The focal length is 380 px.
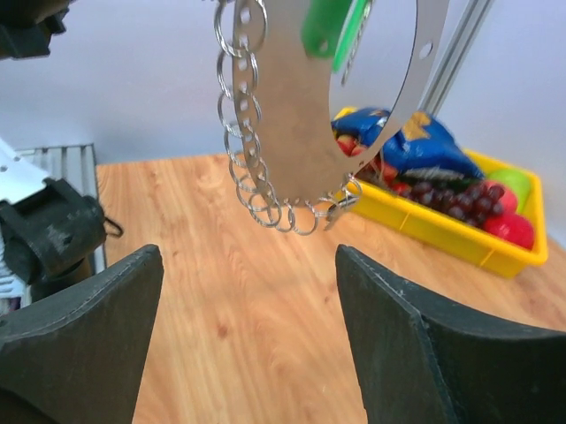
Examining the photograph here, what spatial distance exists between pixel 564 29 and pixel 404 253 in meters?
0.454

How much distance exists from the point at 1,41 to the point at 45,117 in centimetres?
42.4

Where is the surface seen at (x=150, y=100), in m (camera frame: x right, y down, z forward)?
(-0.225, -0.190, 0.625)

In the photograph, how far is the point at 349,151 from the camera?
649mm

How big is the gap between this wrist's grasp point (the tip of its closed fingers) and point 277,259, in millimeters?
382

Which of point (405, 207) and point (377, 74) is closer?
point (405, 207)

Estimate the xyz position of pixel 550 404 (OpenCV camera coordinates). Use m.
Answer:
(0.034, 0.025, 0.052)

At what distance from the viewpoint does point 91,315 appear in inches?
3.29

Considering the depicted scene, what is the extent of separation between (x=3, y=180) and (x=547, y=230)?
2.688ft

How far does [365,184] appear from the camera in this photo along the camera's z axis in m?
0.591

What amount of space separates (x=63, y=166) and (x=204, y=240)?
273 mm

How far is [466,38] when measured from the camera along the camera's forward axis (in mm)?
788

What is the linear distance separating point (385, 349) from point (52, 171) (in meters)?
0.609

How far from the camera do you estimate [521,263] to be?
0.554 metres

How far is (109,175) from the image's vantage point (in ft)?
1.938

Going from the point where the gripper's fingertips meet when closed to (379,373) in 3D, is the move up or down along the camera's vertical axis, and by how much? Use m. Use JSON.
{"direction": "down", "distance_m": 0.028}

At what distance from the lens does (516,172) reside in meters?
0.689

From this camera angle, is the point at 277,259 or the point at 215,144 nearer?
the point at 277,259

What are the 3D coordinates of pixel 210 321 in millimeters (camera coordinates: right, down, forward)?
(-85, 128, 436)

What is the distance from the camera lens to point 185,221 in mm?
547

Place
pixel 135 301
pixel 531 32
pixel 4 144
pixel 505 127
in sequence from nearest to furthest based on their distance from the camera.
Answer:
1. pixel 135 301
2. pixel 4 144
3. pixel 531 32
4. pixel 505 127

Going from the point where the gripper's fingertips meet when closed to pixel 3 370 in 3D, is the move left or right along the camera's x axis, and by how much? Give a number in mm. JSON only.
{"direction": "left", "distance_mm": 24}

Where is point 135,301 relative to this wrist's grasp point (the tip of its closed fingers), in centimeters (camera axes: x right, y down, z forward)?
(-2.8, 1.1, -3.4)

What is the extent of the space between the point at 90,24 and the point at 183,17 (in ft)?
0.441

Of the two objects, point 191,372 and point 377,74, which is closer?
point 191,372

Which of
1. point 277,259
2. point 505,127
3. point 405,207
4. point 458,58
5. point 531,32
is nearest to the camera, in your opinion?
point 277,259

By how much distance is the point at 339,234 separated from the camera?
0.588 metres
